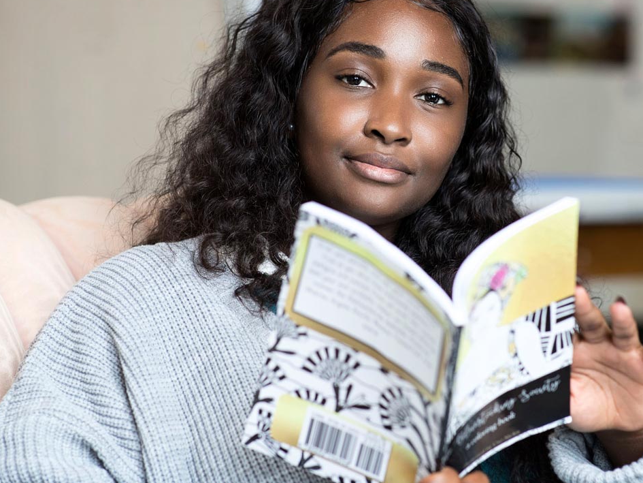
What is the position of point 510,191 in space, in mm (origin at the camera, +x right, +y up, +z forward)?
(232, 62, 1178)

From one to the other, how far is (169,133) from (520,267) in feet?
2.66

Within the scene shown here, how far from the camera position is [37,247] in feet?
3.73

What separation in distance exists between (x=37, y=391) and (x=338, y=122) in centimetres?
38

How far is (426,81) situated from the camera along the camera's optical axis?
98 cm

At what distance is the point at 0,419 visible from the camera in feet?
2.90

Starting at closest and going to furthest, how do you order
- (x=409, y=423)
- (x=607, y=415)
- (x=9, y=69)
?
1. (x=409, y=423)
2. (x=607, y=415)
3. (x=9, y=69)

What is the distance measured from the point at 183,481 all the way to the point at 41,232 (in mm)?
418

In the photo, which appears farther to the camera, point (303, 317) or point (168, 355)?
point (168, 355)

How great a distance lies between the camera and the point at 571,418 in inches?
33.3

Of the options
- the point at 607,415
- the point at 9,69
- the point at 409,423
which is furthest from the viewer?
the point at 9,69

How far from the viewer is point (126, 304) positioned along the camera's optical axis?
0.93 m

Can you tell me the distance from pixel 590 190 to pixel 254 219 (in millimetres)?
3100

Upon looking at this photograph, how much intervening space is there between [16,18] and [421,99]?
3.09ft

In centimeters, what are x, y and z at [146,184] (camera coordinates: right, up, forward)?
(-30, 10, 169)

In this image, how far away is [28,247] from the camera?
3.69 ft

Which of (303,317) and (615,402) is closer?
(303,317)

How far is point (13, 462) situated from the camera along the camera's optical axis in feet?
2.76

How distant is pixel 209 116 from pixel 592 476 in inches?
23.0

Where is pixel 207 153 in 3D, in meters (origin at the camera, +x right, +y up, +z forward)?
(-0.13, 0.10, 1.11)

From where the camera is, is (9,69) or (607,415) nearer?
(607,415)

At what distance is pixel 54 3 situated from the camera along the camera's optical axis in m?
1.68

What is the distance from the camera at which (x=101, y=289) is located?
3.12 ft
